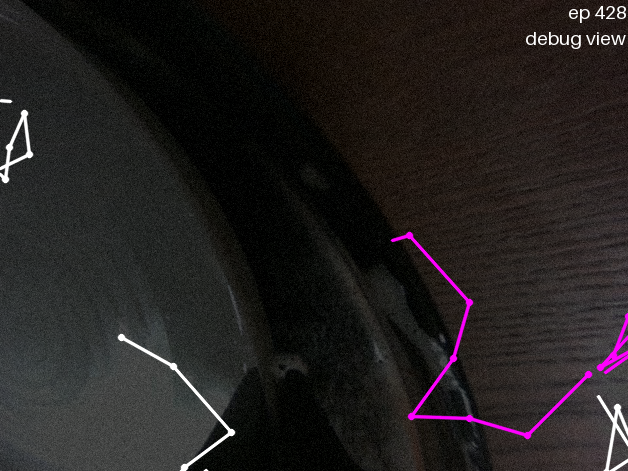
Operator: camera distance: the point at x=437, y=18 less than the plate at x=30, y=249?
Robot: Yes
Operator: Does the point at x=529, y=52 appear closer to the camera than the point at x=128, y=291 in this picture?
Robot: Yes
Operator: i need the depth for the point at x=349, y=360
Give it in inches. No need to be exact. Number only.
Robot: 5
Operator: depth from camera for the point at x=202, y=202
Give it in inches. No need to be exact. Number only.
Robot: 4
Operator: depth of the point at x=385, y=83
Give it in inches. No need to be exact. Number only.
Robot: 4
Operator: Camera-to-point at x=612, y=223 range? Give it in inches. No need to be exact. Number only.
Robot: 4
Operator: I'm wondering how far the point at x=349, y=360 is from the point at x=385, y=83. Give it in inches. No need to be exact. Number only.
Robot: 3
